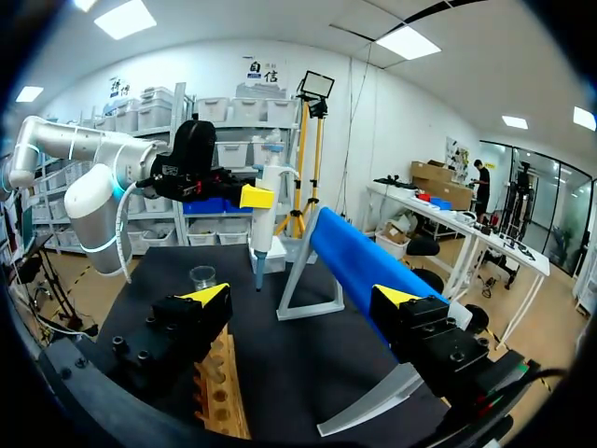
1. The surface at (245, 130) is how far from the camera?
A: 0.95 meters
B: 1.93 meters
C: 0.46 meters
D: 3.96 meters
B
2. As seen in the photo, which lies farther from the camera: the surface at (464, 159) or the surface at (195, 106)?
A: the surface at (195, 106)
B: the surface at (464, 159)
B
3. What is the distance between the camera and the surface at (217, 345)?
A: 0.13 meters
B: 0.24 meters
B
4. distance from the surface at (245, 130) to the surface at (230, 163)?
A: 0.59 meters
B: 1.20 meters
A
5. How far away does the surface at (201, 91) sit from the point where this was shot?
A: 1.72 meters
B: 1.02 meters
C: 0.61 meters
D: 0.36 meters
A
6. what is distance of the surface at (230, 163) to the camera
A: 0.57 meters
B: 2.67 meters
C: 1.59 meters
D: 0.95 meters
C
